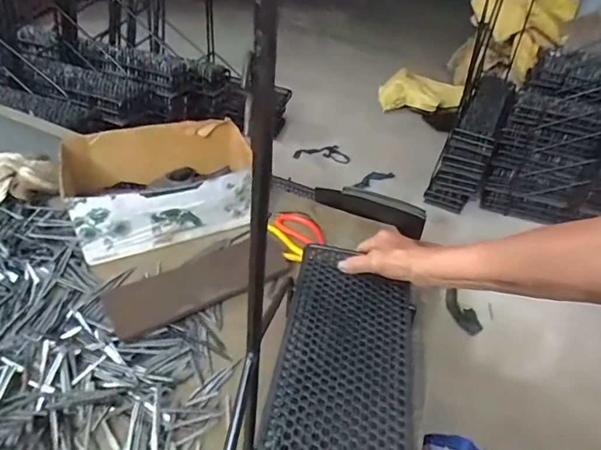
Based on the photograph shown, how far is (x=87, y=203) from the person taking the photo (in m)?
0.627

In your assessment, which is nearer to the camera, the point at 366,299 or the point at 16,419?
the point at 16,419

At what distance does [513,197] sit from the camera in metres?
1.716

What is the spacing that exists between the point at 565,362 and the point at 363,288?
89.0cm

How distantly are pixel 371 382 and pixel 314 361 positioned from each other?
6.3cm

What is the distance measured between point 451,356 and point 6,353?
40.48 inches

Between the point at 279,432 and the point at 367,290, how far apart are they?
21.8 cm

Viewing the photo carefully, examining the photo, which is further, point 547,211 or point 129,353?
point 547,211

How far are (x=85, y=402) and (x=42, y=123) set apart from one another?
2.364 feet

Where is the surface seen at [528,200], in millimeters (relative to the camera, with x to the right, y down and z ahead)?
(838, -89, 1700)

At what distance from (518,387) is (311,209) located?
2.651 feet

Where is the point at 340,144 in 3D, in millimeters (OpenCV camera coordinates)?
(190, -384, 2206)

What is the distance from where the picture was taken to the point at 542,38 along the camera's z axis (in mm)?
2274

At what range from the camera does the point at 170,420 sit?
0.500 metres

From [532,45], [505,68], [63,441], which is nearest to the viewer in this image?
[63,441]

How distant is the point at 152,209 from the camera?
2.217 feet

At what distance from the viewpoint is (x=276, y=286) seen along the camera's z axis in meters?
0.692

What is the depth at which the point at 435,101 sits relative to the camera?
233.2 cm

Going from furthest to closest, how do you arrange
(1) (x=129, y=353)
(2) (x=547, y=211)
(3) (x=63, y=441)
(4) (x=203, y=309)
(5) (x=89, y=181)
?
(2) (x=547, y=211), (5) (x=89, y=181), (4) (x=203, y=309), (1) (x=129, y=353), (3) (x=63, y=441)

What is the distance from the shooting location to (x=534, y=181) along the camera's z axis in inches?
65.32

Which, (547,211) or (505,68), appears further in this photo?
(505,68)

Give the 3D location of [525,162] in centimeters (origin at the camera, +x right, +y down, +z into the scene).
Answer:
(79.6, -22.0, 164.0)

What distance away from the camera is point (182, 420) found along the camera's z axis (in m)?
0.502
